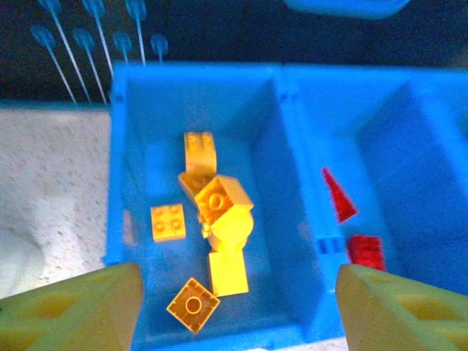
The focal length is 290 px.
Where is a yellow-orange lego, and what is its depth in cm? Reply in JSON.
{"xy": [200, 151], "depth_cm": 30.2}
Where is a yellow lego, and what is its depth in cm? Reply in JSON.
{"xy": [194, 303], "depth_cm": 23.7}
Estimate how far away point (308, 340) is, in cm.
22.4
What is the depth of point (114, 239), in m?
0.183
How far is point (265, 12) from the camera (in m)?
0.276
